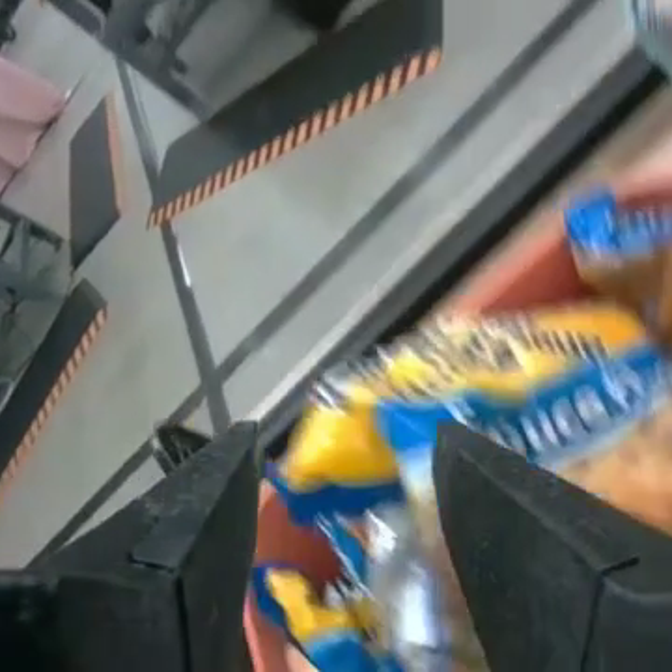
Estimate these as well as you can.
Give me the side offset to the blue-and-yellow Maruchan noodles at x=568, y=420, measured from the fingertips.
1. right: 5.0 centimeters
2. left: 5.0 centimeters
1.
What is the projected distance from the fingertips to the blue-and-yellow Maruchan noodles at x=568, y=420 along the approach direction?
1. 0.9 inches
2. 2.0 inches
1.
